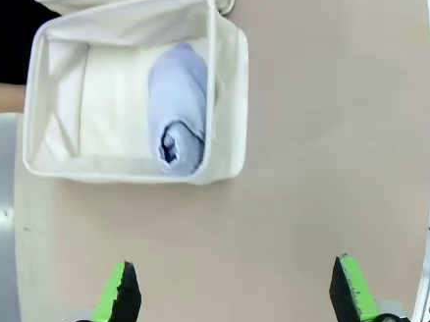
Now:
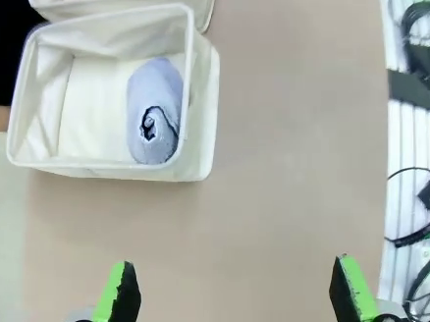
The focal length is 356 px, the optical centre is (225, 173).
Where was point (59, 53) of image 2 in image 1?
[71, 47]
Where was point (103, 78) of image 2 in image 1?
[122, 68]
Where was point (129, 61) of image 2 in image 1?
[149, 48]
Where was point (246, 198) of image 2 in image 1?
[282, 196]
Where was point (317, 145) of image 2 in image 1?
[358, 138]
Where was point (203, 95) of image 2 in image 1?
[232, 86]
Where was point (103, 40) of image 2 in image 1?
[117, 31]
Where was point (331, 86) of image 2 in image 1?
[372, 71]
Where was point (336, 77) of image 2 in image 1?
[377, 60]
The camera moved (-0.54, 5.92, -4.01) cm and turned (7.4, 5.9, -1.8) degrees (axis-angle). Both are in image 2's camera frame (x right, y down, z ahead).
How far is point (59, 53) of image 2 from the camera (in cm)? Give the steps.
Match in image 1: (71, 47)
Lens distortion: too large to triangulate
Depth by eye ~ 53.1 cm
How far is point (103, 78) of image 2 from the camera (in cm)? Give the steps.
Match in image 1: (122, 68)
Lens distortion: too large to triangulate
Depth by eye ~ 56.8 cm
